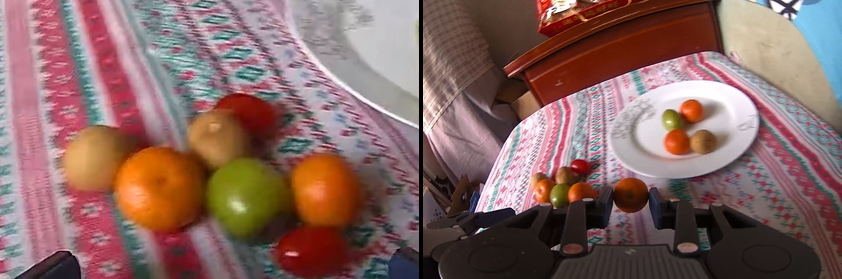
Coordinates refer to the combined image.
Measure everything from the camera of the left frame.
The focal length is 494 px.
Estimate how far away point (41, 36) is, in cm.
27.8
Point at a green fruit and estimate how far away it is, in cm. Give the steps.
Position in the image: (247, 196)
Edges: (223, 166), (279, 233)
Size in the image = sqrt((279 - 223)^2 + (233 - 166)^2) = 87 px
Physical size ≈ 3.3 cm
Distance from the camera = focal length * physical size / size in the image = 494 * 3.3 / 87 = 18.7 cm
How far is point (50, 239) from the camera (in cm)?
17.9
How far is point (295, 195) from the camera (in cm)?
18.2
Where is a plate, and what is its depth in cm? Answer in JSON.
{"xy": [369, 76], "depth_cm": 25.3}
